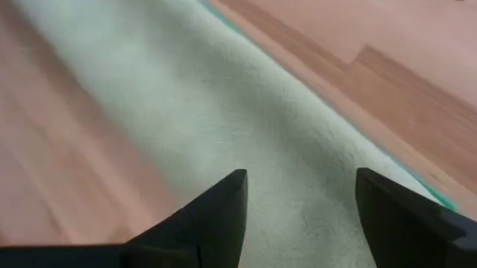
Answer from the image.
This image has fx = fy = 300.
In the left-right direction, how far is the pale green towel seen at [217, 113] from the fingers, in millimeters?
43 millimetres left
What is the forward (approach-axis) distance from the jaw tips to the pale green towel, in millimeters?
about 71 millimetres
